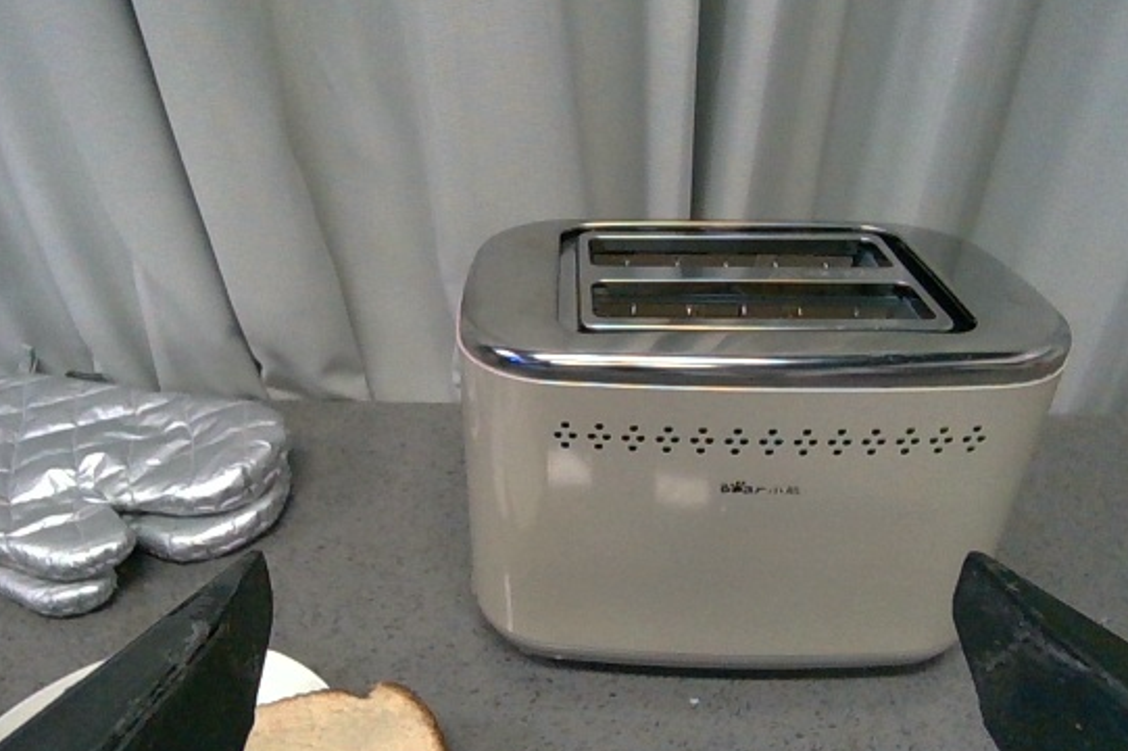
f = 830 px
In this image, is the toaster @ column 747, row 439 narrower than 50 cm? True or false? True.
Which of the plate @ column 284, row 679 and the toaster @ column 747, row 439 is at the front, depth-wise? Answer in a sentence. The toaster is the nearer one.
